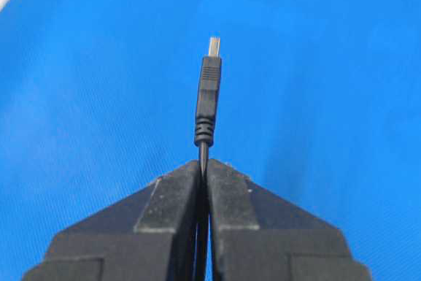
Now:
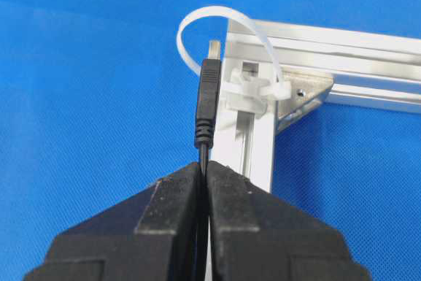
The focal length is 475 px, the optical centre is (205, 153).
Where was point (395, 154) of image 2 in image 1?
out of view
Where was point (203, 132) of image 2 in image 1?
moved
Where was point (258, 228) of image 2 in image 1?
on the gripper
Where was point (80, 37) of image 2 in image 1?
out of view
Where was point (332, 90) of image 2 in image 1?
out of view
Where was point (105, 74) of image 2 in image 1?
[359, 35]
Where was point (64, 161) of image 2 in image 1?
[322, 109]
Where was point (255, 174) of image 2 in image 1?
out of view
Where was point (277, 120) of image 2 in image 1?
out of view
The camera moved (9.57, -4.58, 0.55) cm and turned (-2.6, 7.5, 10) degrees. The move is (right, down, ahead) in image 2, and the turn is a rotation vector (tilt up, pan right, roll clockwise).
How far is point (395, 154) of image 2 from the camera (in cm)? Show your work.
Match in image 1: out of view, so can't triangulate
Estimated depth: about 25.7 cm
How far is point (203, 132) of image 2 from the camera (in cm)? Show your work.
Match in image 1: it moved, so can't triangulate
Estimated depth: about 14.3 cm
